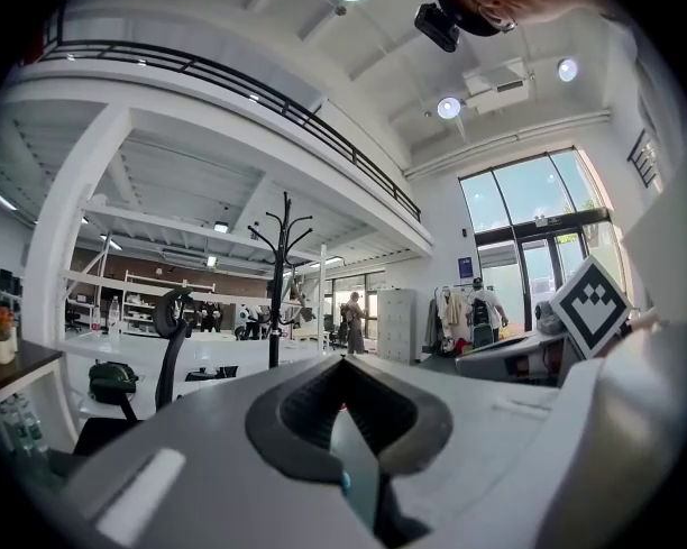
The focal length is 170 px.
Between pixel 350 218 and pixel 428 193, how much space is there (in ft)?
8.845

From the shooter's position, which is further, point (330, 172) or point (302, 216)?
point (302, 216)

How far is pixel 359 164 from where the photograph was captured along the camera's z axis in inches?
103.49

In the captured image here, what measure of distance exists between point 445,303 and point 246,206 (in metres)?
3.902

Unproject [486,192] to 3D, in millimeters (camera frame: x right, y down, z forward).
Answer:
(3475, -1951, 3138)

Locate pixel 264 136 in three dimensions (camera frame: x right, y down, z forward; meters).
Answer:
(-0.678, -1.188, 1.122)

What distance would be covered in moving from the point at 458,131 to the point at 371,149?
265.9cm

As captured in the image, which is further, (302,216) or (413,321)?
(413,321)

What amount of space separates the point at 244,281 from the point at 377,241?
4177 mm

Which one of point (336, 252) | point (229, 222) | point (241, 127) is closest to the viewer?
point (241, 127)

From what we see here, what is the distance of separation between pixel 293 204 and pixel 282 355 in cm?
202.3

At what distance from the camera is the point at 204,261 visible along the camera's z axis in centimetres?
389.0

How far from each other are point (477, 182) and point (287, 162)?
4.539 metres

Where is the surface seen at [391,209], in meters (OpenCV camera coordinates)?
(0.733, -0.994, 2.440)

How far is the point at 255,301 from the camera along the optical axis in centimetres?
107.9

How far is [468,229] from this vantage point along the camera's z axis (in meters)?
3.272

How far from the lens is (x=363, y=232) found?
3002mm

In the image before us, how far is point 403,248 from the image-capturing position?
13.585 ft

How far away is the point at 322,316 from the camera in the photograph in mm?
1463

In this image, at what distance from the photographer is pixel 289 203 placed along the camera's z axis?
901 mm

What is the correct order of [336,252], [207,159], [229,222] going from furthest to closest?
[336,252] → [229,222] → [207,159]

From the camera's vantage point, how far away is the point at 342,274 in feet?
18.602

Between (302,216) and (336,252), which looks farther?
(336,252)
